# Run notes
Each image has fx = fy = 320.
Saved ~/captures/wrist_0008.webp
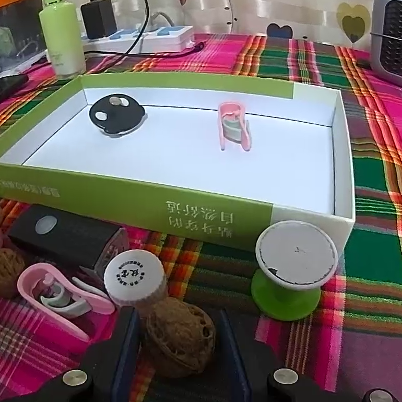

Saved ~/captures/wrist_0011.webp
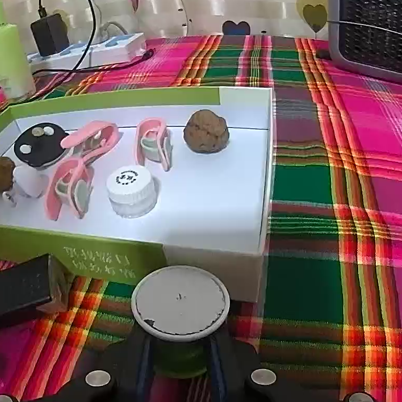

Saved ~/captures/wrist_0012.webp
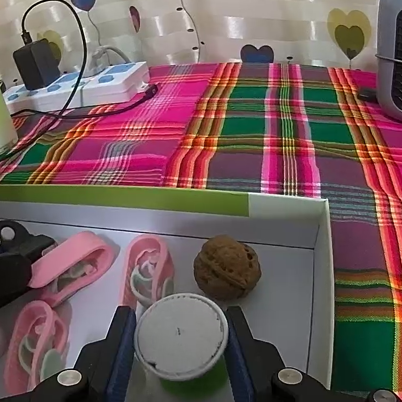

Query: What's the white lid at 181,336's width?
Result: About 32 millimeters.
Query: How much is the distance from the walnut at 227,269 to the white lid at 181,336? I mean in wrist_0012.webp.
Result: 40 millimeters
